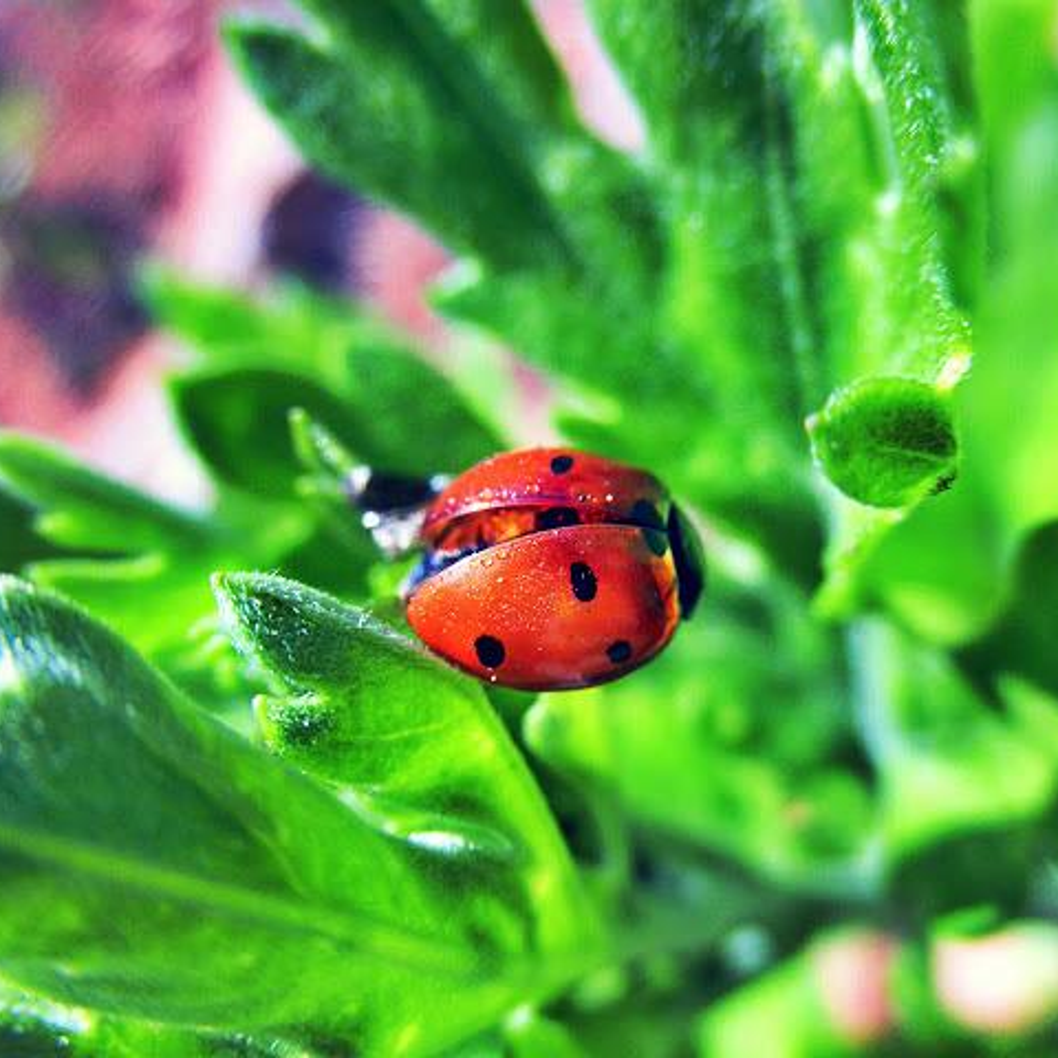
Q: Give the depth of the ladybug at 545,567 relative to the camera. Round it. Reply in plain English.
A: 5 cm or so.
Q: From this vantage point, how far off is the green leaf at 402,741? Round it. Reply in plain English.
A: Looks like 5 cm.
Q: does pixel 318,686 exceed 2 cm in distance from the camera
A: Yes
